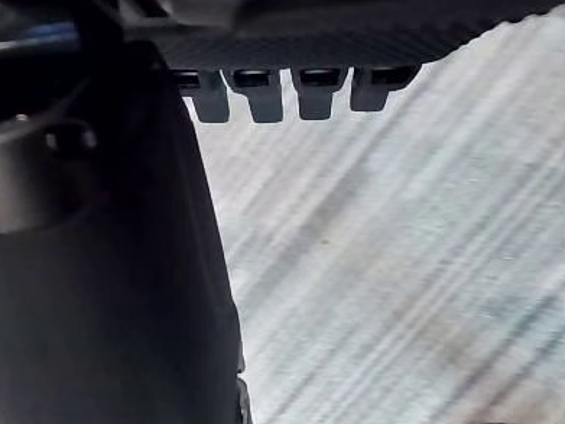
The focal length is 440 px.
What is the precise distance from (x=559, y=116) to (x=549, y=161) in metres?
0.054

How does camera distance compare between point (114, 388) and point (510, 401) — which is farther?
point (510, 401)

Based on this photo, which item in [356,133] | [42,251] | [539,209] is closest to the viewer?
[42,251]

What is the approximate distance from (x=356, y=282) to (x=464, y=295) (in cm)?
12.8

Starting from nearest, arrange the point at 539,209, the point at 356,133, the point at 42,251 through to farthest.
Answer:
1. the point at 42,251
2. the point at 539,209
3. the point at 356,133

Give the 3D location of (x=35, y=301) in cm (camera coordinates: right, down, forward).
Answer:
(-2.5, 0.9, 4.3)

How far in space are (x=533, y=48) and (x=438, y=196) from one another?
0.211m

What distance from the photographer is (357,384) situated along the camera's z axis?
0.573 m

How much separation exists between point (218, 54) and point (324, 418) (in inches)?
23.57

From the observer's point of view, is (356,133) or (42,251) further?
(356,133)

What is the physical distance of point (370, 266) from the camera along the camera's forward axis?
0.576 metres

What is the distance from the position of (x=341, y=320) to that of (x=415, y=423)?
141 millimetres

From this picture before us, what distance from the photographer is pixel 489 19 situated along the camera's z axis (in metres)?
0.061

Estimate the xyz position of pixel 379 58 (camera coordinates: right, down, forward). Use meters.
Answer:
(0.016, -0.026, 0.072)

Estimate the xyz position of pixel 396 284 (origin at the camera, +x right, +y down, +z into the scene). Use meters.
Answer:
(0.143, 0.091, 0.563)

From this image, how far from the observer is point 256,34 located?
57mm

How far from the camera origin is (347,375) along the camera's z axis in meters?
0.578

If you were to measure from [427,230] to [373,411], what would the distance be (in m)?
0.232

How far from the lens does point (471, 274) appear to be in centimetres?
53.4

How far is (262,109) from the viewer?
0.473ft

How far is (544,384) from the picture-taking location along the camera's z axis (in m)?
0.505

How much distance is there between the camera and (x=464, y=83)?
54.9 cm
